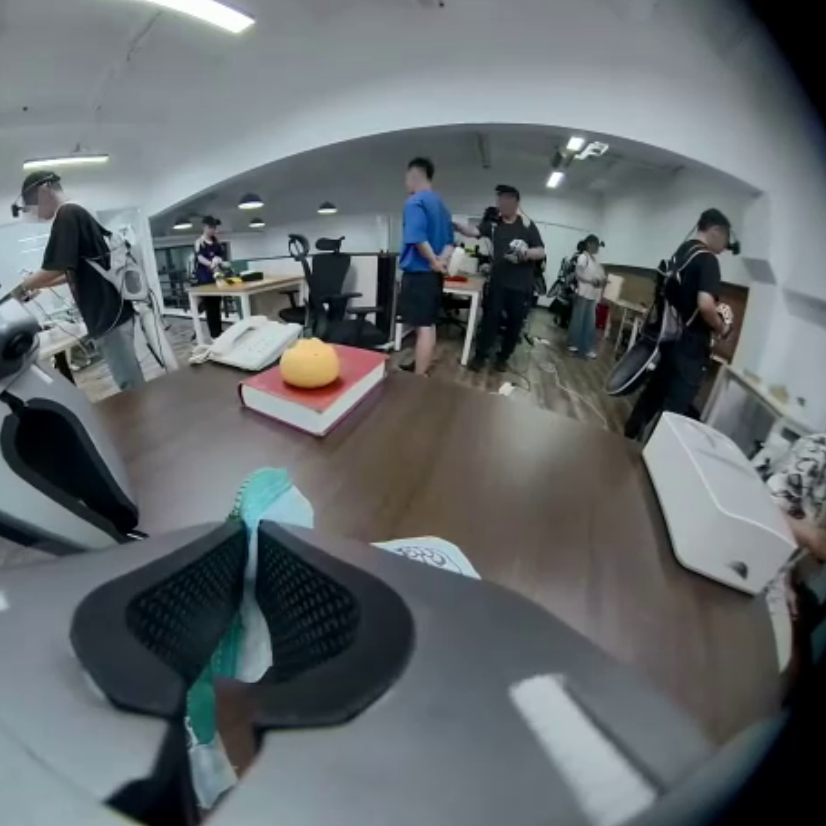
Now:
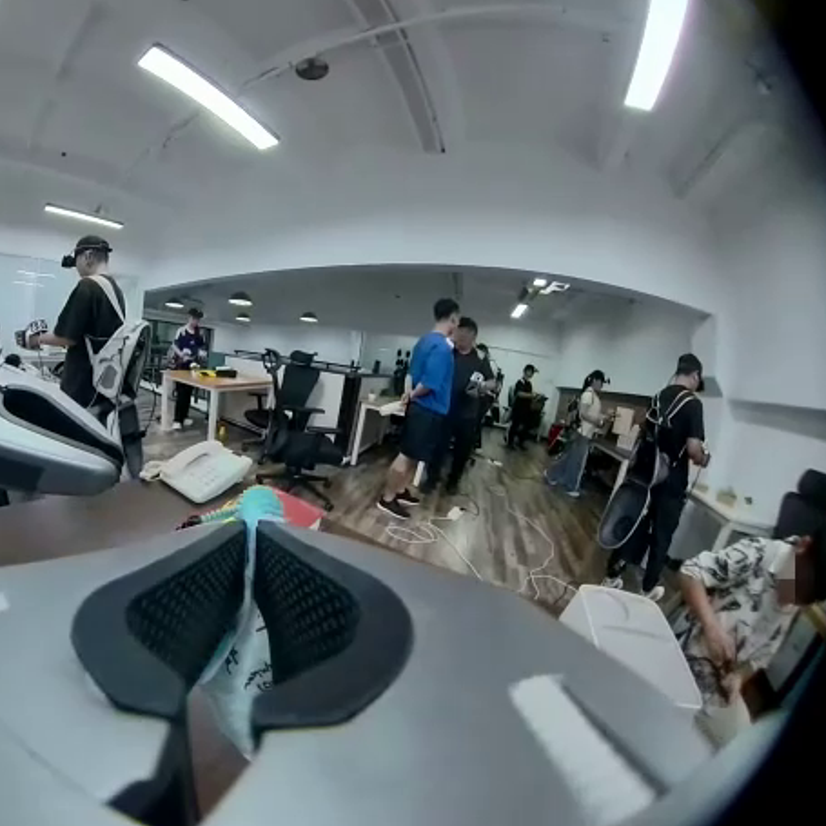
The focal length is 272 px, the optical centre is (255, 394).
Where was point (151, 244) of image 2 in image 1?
[143, 167]
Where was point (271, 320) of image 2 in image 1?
[289, 219]
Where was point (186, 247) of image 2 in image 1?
[179, 160]
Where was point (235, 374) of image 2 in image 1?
[261, 276]
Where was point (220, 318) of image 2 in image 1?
[234, 229]
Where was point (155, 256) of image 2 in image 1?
[150, 179]
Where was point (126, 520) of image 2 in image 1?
[184, 396]
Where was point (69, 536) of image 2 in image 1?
[130, 421]
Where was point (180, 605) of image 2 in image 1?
on the gripper
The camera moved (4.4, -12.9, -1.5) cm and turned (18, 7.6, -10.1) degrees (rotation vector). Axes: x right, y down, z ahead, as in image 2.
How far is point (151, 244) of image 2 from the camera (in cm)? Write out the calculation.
Match in image 1: (143, 167)
Lens distortion: too large to triangulate
Depth ~ 491.2 cm
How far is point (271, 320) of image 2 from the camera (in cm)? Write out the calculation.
Match in image 1: (289, 219)
Lens distortion: too large to triangulate
Depth ~ 594.9 cm
